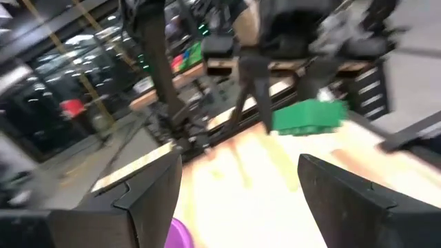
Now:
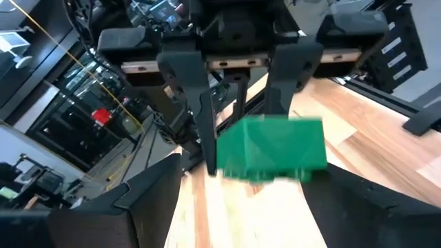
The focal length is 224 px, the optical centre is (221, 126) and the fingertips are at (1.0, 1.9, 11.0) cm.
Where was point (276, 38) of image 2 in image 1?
[310, 53]
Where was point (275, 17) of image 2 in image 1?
[312, 41]
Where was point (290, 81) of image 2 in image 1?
[321, 80]
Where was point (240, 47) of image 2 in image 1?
[290, 56]
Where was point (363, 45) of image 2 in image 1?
[368, 60]
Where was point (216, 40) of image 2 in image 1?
[276, 50]
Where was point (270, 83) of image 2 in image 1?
[307, 80]
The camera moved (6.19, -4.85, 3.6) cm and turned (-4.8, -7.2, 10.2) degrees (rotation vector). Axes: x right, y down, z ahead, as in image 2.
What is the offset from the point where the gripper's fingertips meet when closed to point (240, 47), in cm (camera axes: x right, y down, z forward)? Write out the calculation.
Same point in image 1: (290, 56)
Lens distortion: small
Corrected for the turn = (290, 56) rotated by (4.8, 7.2, -10.2) degrees = (308, 16)
Disparity in x = 308 − 240 = 68 px
Pixels from centre = 308 − 221 = 87 px
Depth = (focal length × move right − pixels from centre × move ahead) / disparity = (224 × 6.19 − 87 × 3.6) / 68 = (1386.56 − 313.2) / 68 = 1073.36 / 68 = 15.8 cm
Right of the camera = (x − centre x) × depth / focal length = (240 − 221) × 15.8 / 224 = 1.3 cm
Down from the camera = (y − centre y) × depth / focal length = (47 − 126) × 15.8 / 224 = -5.6 cm
Offset = (right, down, depth) − fingertips = (1.3, -5.6, 15.8) − (1.0, 1.9, 11.0) = (0.3, -7.5, 4.8) cm
Between the fingers? no
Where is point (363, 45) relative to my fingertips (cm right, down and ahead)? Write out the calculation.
Same point in image 1: (368, 60)
Lens distortion: small
Corrected for the turn = (368, 60) rotated by (4.8, 7.2, -10.2) degrees = (400, 0)
Disparity in y = 0 − 45 = -45 px
Pixels from centre = 0 − 126 = -126 px
Depth = (focal length × move down − pixels from centre × move ahead) / disparity = (224 × (-4.85) − (-126) × 3.6) / (-45) = (-1086.4 − (-453.6)) / (-45) = -632.8 / (-45) = 14.1 cm
Right of the camera = (x − centre x) × depth / focal length = (363 − 221) × 14.1 / 224 = 8.9 cm
Down from the camera = (y − centre y) × depth / focal length = (45 − 126) × 14.1 / 224 = -5.1 cm
Offset = (right, down, depth) − fingertips = (8.9, -5.1, 14.1) − (1.0, 1.9, 11.0) = (7.9, -7.0, 3.1) cm
Between the fingers? no
